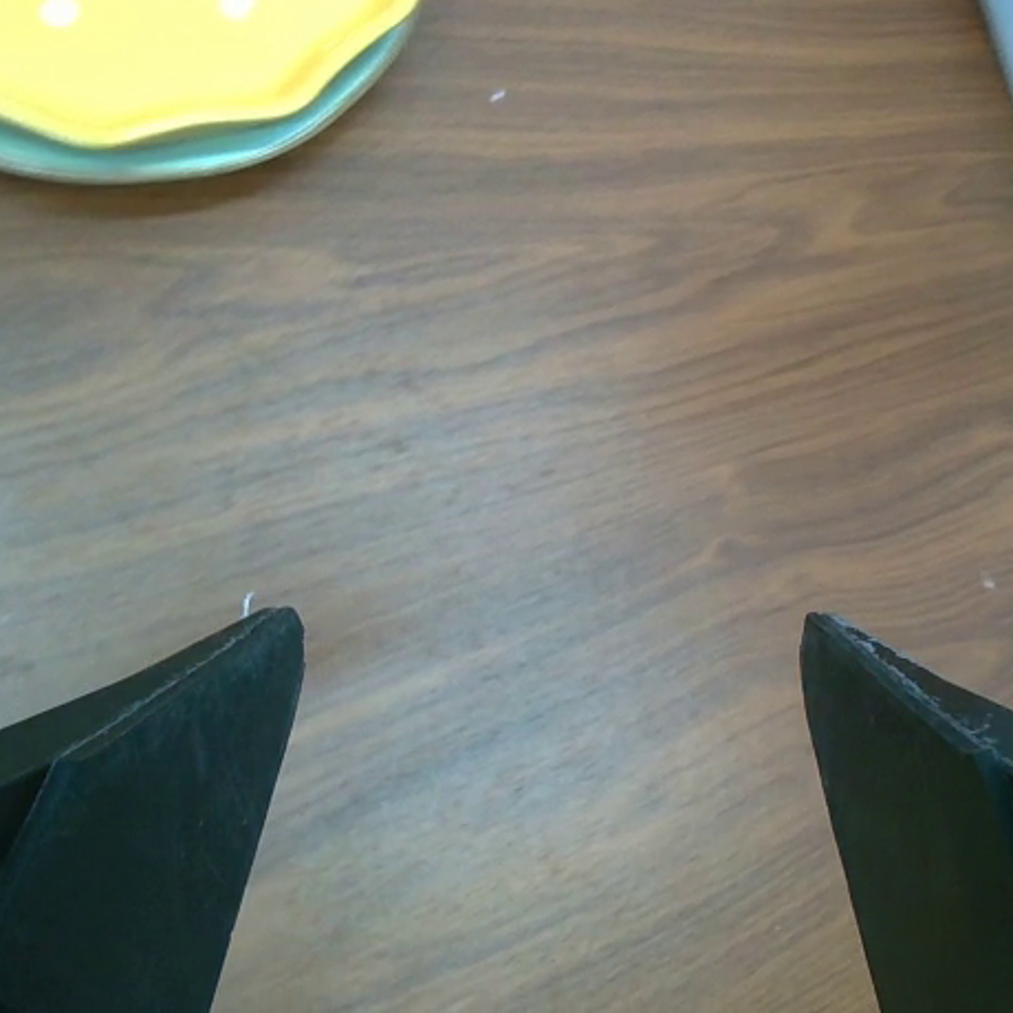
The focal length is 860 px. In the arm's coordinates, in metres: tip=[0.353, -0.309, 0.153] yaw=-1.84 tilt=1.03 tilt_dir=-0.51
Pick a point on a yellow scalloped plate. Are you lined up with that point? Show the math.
Yellow scalloped plate: at (86, 49)
Where the gripper would land if lowered vertically: (410, 624)
Offset right in the picture ≈ -0.098 m
Offset up in the picture ≈ 0.155 m
Picture right, in the arm's axes = (cos(yaw), sin(yaw)) = (cos(-1.84), sin(-1.84)) = (-0.266, -0.964)
Picture up, in the arm's axes = (-sin(yaw), cos(yaw)) = (0.964, -0.266)
Move = offset right * picture right + offset up * picture up = -0.098 * (-0.266, -0.964) + 0.155 * (0.964, -0.266) = (0.175, 0.053) m
New position = tip + move = (0.353, -0.309) + (0.175, 0.053) = (0.528, -0.256) m
Length of the move = sqrt(0.175^2 + 0.053^2) = 0.183 m
Lined up (within 0.02 m)? 0.183 >= 0.02, so no
